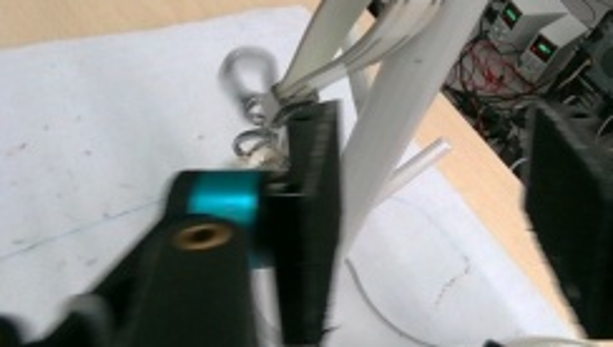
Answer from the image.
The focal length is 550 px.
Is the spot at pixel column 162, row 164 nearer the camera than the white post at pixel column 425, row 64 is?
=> No.
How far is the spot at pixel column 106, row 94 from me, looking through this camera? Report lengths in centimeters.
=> Roughly 35.1 centimeters.
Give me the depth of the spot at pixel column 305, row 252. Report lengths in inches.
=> Roughly 3.3 inches.
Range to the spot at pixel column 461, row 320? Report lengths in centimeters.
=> Roughly 29.3 centimeters.
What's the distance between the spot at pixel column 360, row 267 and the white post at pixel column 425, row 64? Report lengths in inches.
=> Roughly 6.8 inches.
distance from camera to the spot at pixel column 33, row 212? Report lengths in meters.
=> Roughly 0.294 meters.
